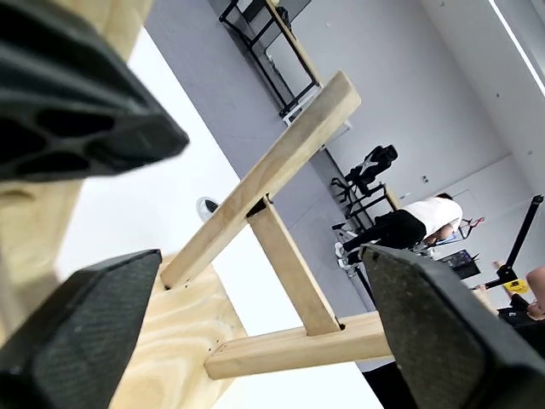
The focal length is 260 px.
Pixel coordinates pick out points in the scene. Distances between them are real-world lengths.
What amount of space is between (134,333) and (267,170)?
12.0 centimetres

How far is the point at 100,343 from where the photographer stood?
6.4 centimetres

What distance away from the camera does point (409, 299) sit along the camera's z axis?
7.0 cm

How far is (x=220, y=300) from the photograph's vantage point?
0.917 ft

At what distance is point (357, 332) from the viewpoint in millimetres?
168

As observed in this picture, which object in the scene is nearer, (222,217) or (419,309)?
(419,309)

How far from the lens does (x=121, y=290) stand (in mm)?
73

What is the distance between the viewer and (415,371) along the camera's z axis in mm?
68

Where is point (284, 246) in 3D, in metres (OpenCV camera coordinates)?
(0.011, 0.016, 0.185)

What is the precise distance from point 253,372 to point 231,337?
2.76 inches

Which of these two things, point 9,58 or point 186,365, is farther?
point 186,365

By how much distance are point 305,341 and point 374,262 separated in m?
0.12

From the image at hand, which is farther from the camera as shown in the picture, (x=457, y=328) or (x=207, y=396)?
(x=207, y=396)

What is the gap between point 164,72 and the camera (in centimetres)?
42.3

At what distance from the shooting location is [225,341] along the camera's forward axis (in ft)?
0.86

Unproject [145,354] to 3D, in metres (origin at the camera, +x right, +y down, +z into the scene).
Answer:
(-0.096, 0.100, 0.199)

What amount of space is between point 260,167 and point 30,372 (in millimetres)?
148

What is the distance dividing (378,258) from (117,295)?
0.08m

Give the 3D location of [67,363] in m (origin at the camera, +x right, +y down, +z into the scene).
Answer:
(-0.042, 0.029, 0.053)

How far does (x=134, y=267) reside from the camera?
8.0cm
